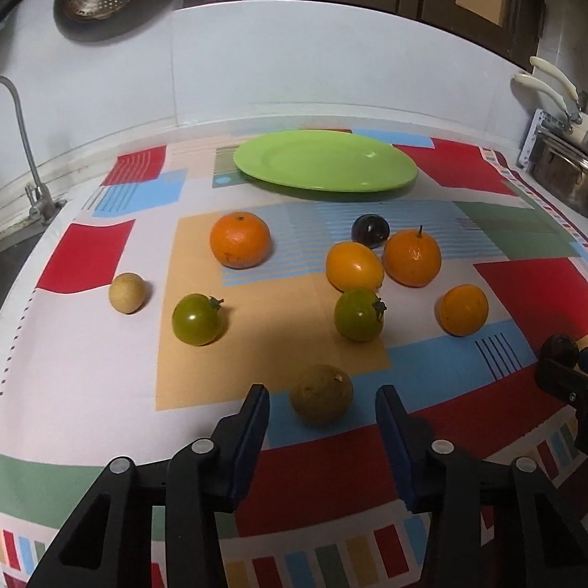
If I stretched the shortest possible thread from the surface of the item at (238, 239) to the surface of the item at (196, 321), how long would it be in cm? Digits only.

4.0

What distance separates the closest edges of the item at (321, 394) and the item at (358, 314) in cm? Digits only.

3.0

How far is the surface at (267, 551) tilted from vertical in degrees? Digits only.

90

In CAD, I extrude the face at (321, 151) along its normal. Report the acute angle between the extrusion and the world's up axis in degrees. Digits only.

5

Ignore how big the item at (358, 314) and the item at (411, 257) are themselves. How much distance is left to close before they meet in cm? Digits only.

3.5

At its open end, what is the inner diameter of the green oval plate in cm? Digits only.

19.1

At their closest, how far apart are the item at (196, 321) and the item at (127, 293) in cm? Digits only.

4.0

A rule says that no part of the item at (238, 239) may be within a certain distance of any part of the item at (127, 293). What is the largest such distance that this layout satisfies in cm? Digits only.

5.0

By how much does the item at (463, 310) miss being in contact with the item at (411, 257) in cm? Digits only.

1.9

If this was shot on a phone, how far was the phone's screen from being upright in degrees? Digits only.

46

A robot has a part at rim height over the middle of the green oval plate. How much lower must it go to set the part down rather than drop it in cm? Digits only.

1.5

